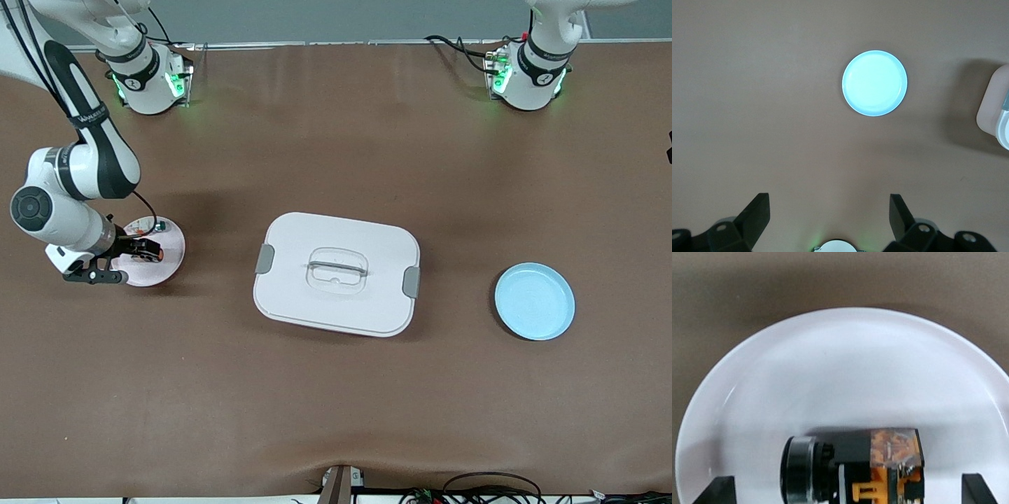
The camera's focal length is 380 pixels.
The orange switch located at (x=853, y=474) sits 0.9 cm from the gripper's fingertips.
